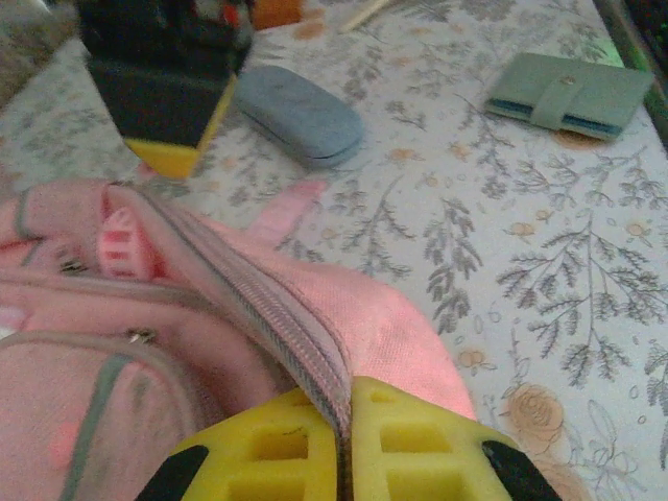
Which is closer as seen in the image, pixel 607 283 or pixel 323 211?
pixel 607 283

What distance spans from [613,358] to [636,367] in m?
0.011

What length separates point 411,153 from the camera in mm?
332

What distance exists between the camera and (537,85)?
0.323 meters

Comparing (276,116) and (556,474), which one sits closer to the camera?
(556,474)

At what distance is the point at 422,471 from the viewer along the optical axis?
0.058 metres

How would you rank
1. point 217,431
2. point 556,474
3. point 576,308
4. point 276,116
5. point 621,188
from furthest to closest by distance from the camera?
point 276,116
point 621,188
point 576,308
point 556,474
point 217,431

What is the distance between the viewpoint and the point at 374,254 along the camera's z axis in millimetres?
283

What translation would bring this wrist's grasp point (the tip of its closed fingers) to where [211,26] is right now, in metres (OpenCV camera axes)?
(-0.053, -0.126, 0.071)

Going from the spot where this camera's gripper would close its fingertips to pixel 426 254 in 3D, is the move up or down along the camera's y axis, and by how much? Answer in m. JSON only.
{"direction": "up", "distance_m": 0.032}

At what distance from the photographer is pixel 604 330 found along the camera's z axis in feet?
0.734

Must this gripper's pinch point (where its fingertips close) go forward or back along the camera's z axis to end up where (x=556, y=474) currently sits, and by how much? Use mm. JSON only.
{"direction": "forward", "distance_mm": 97}

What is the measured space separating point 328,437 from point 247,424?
0.050 feet

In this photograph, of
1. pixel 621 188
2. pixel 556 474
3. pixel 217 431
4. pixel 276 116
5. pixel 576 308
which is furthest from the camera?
pixel 276 116

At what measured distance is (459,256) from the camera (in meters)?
0.269

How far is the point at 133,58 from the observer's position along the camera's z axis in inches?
6.85

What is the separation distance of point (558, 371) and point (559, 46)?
0.317 m

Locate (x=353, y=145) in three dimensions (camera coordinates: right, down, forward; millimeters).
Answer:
(13, -85, 329)

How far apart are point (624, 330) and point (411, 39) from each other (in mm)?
353

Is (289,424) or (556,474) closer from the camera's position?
(289,424)

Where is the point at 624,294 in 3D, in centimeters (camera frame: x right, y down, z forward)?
(16.6, 2.5, 23.3)

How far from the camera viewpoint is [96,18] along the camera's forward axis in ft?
0.539

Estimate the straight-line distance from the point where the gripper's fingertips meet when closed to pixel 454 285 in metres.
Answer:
0.179

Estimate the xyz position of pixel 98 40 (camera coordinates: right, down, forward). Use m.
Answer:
(-0.101, -0.089, 0.170)

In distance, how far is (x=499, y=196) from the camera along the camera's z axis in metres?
0.290

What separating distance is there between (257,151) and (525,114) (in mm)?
230

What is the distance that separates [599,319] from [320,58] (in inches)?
14.57
